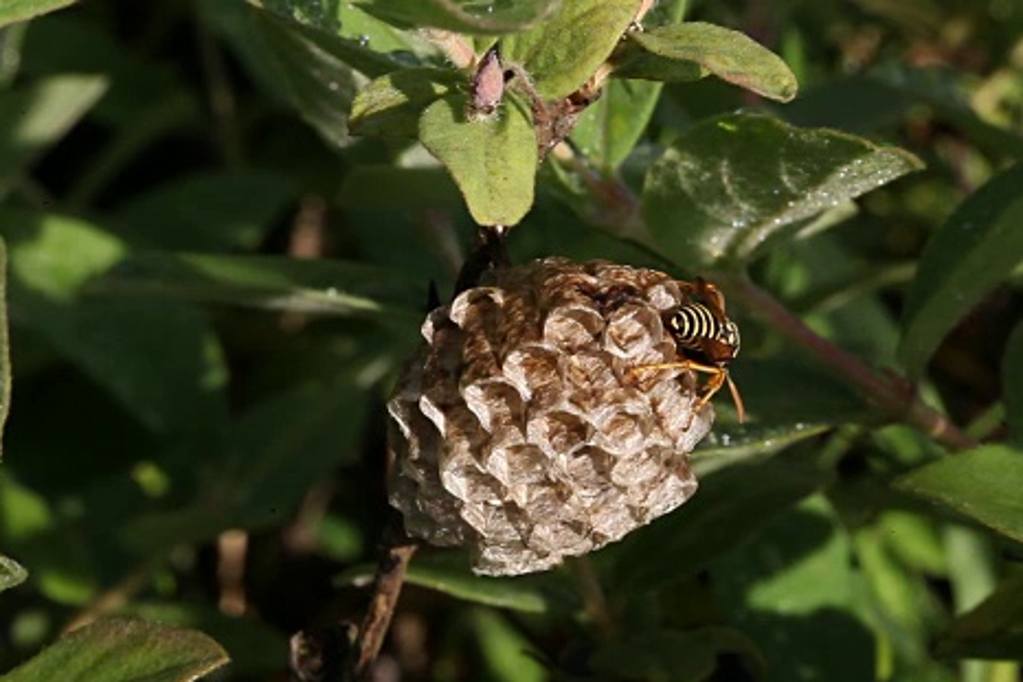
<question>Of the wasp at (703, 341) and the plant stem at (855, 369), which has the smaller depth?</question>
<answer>The wasp.</answer>
